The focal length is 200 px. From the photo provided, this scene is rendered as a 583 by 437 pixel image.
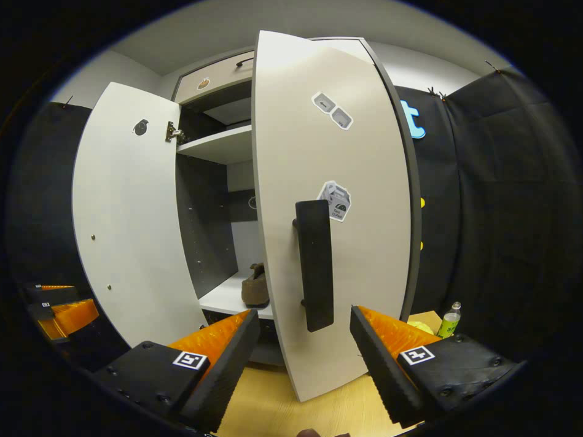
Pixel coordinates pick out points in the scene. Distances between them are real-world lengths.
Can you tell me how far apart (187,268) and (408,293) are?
1.637 feet

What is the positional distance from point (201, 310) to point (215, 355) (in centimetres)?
45.4

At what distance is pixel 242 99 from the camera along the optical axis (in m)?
0.442

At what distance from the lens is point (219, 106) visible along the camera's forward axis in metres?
0.466

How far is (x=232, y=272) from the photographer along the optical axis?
66.4cm

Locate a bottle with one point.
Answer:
(448, 320)

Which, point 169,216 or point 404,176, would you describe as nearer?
point 404,176

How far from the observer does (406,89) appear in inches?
32.70

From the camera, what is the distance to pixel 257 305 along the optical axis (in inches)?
16.98

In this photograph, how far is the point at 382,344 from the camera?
78mm

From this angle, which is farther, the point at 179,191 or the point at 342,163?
the point at 179,191

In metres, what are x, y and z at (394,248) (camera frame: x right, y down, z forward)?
(0.176, 0.057, 0.303)

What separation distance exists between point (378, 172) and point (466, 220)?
95.2cm

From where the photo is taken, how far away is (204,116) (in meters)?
0.501

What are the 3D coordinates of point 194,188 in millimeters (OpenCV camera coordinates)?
(-268, -94, 491)

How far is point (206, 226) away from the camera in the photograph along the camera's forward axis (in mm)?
541

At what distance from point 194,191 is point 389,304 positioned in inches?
22.20

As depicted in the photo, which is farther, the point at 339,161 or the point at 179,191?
the point at 179,191
